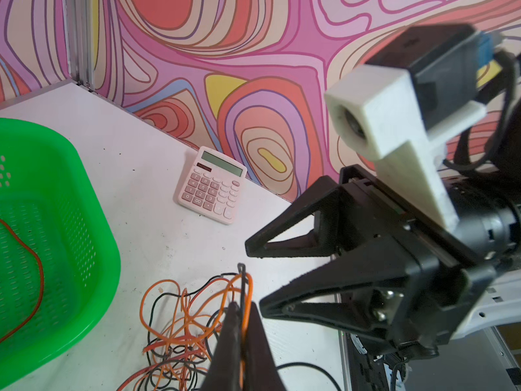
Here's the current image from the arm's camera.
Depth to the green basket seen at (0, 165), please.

around 0.278 m

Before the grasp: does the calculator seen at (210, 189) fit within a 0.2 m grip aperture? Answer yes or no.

yes

